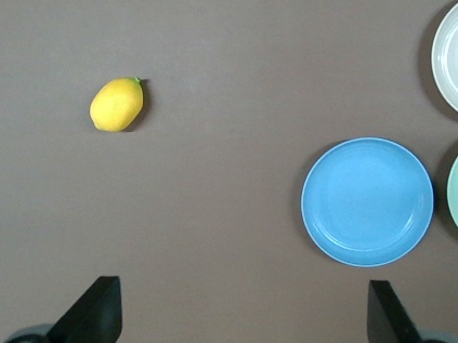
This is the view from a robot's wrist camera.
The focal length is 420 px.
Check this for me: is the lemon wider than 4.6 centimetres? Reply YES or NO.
YES
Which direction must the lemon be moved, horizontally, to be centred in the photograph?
right
